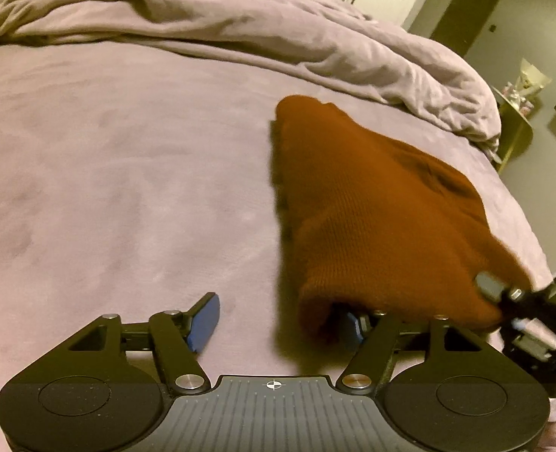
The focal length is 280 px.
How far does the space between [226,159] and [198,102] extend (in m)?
0.108

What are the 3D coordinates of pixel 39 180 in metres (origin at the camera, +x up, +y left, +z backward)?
(0.038, 0.191, -0.165)

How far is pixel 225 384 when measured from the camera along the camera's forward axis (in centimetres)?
6.0

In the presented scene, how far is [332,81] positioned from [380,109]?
0.105 metres

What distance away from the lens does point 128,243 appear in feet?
0.541

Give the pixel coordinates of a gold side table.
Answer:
(514, 121)

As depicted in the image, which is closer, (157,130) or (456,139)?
(157,130)

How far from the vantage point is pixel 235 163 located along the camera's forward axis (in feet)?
0.809

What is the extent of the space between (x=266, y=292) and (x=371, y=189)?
0.292ft

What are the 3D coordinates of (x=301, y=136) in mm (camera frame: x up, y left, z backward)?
(70, -19, -215)

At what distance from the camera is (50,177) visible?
17.1 centimetres

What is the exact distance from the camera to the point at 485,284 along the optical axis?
0.153 m

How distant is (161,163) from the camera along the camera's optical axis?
22.0 centimetres

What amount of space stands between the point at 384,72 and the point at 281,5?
0.239m

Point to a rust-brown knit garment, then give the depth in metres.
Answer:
[370, 208], 0.148 metres

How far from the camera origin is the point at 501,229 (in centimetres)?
37.4

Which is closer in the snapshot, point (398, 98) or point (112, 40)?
point (112, 40)

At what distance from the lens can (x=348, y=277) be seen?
0.124 m

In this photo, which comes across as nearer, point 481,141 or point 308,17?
point 308,17

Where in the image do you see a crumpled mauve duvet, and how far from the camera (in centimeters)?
(234,30), 38.9 centimeters
